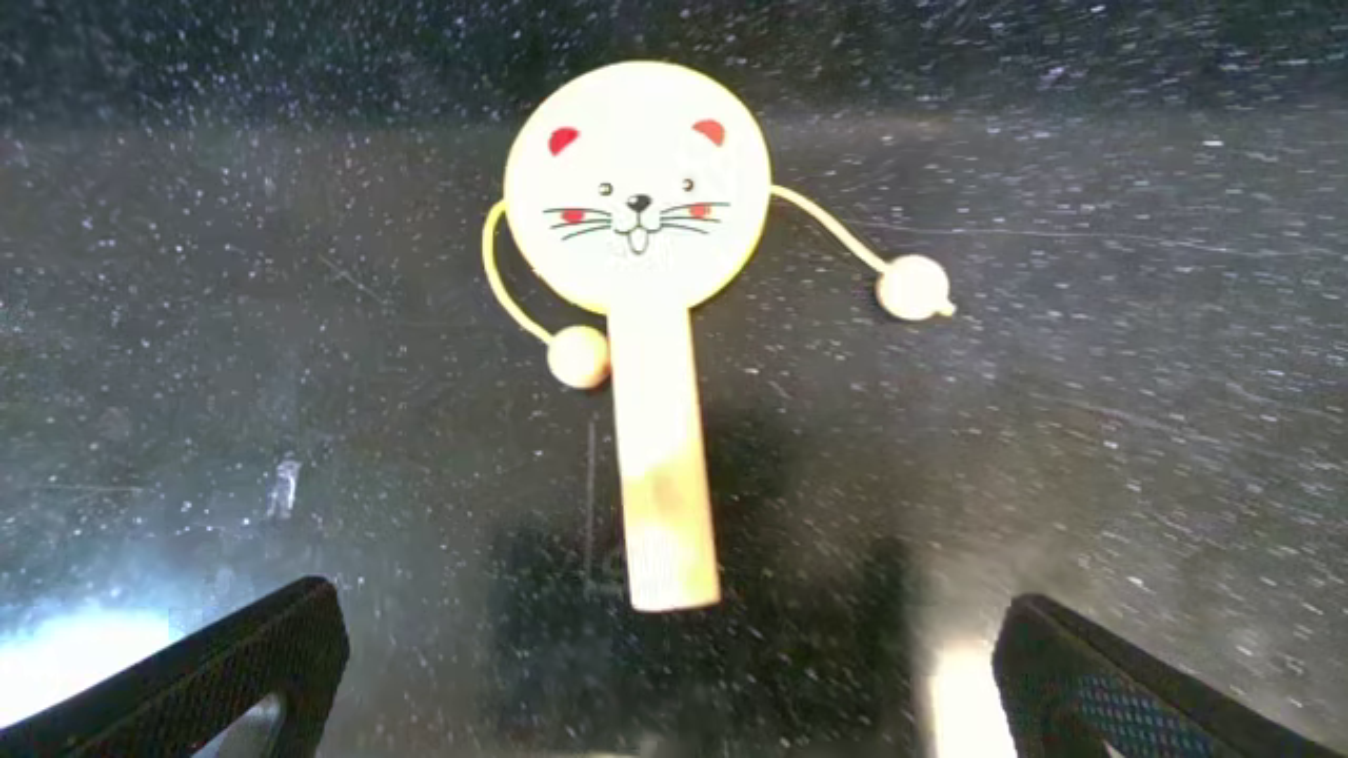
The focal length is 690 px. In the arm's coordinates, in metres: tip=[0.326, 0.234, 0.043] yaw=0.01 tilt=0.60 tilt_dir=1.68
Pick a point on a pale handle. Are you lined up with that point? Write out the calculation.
Pale handle: at (656, 316)
Spot straight below the gripper: (680, 601)
Error right in the image ≈ -0.006 m
Error up in the image ≈ 0.049 m
Image right, in the arm's axes = (cos(yaw), sin(yaw)) = (cos(0.01), sin(0.01)) = (1.000, 0.010)
Image up, in the arm's axes = (-sin(yaw), cos(yaw)) = (-0.010, 1.000)
Move = error right * image right + error up * image up = -0.006 * (1.000, 0.010) + 0.049 * (-0.010, 1.000) = (-0.006, 0.049) m
Goal = tip + move = (0.326, 0.234) + (-0.006, 0.049) = (0.320, 0.283) m
Distance to move = sqrt((-0.006)^2 + 0.049^2) = 0.049 m
Lined up (within 0.02 m)? 0.049 >= 0.02, so no
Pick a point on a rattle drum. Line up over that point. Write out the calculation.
Rattle drum: at (637, 211)
Spot straight below the gripper: (680, 601)
Error right in the image ≈ -0.010 m
Error up in the image ≈ 0.069 m
Image right, in the arm's axes = (cos(yaw), sin(yaw)) = (cos(0.01), sin(0.01)) = (1.000, 0.010)
Image up, in the arm's axes = (-sin(yaw), cos(yaw)) = (-0.010, 1.000)
Move = error right * image right + error up * image up = -0.010 * (1.000, 0.010) + 0.069 * (-0.010, 1.000) = (-0.011, 0.069) m
Goal = tip + move = (0.326, 0.234) + (-0.011, 0.069) = (0.315, 0.303) m
Distance to move = sqrt((-0.011)^2 + 0.069^2) = 0.070 m
Lined up to begin with (within 0.02 m)? 0.070 >= 0.02, so no
